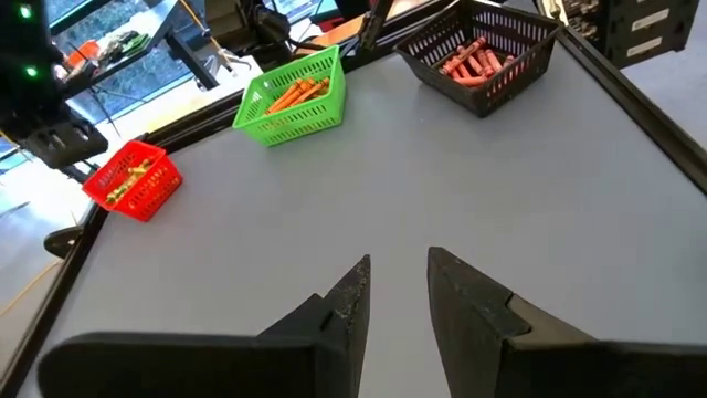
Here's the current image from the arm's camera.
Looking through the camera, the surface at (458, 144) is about 14.8 inches away.
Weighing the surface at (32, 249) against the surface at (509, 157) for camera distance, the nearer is the surface at (509, 157).
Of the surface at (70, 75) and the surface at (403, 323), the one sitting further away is the surface at (70, 75).
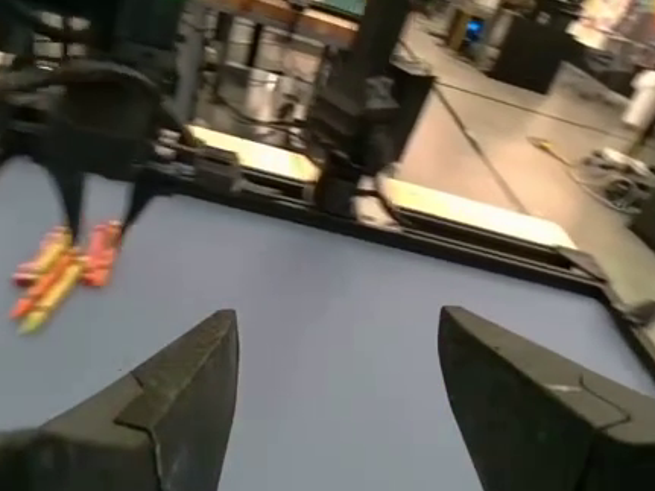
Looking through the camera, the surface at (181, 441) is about 2.6 inches away.
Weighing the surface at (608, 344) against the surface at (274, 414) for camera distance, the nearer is the surface at (274, 414).
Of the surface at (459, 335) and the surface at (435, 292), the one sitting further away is the surface at (435, 292).
